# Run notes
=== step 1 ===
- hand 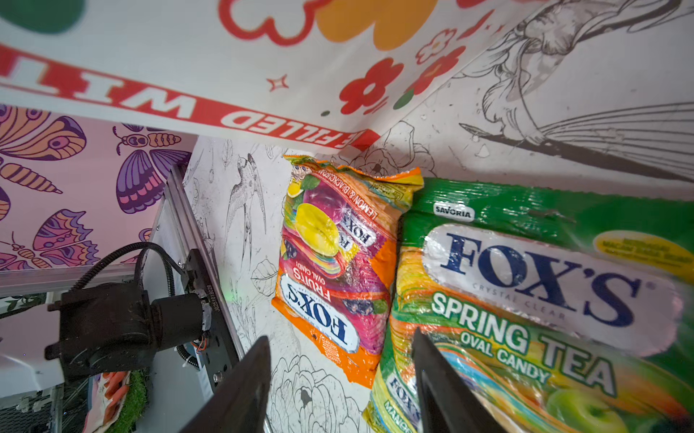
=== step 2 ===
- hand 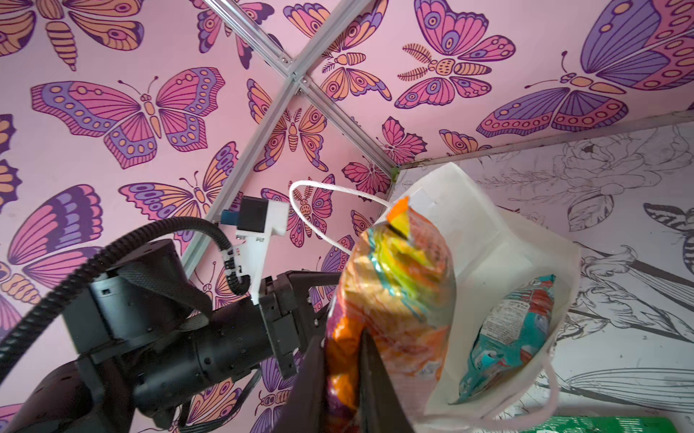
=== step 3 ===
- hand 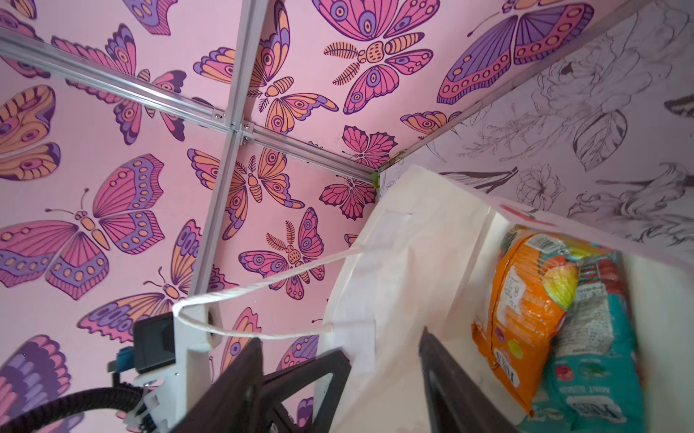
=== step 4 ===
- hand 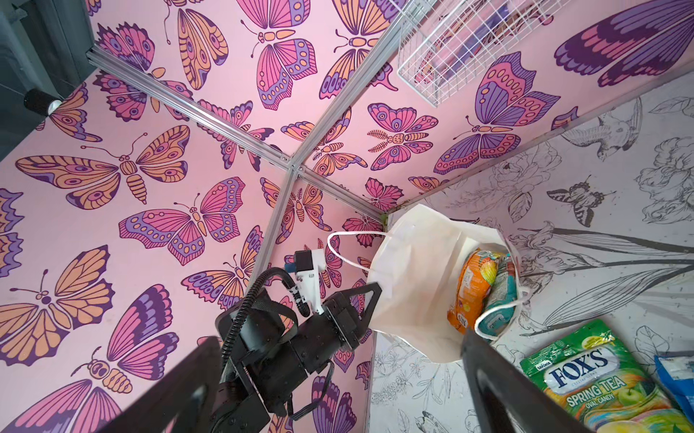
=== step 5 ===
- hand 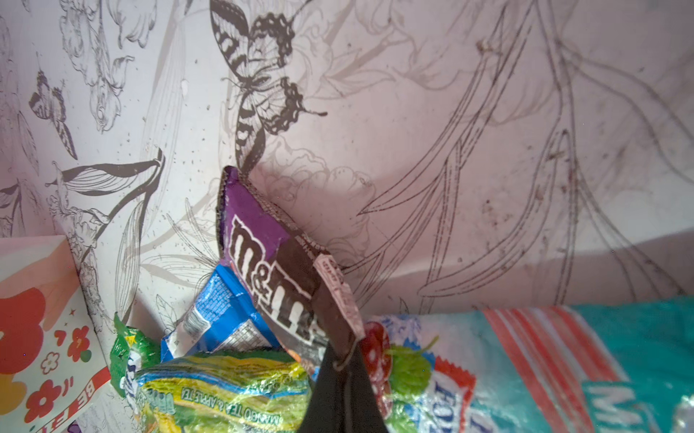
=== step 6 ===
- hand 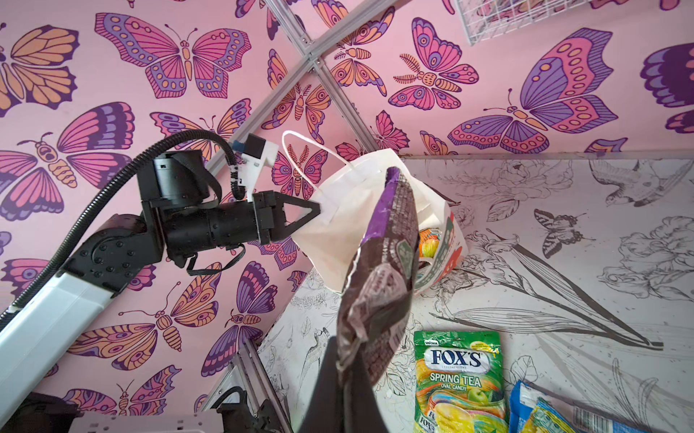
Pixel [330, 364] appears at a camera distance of 3.0 in.
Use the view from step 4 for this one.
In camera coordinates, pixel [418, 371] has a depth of 22.8 in.
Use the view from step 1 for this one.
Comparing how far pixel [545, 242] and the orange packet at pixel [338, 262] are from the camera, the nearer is pixel [545, 242].
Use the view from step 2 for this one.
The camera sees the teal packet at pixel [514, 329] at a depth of 10.6 in.
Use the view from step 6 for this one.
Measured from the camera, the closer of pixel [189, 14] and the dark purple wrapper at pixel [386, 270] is the dark purple wrapper at pixel [386, 270].
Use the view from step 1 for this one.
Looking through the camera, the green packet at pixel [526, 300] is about 4.5 in away.
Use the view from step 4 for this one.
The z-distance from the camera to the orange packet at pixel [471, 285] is 17.4 in.
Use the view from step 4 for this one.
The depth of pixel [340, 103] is 22.4 in.
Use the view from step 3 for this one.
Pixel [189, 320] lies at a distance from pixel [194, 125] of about 20.7 in.
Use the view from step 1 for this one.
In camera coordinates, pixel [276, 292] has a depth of 10.0 in.
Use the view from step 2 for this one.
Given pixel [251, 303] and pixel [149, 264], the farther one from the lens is pixel [251, 303].
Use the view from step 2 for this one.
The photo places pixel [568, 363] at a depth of 12.1 in.
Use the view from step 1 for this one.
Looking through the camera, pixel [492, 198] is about 5.2 in away.
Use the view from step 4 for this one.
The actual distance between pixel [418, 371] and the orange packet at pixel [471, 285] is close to 10.7 in.
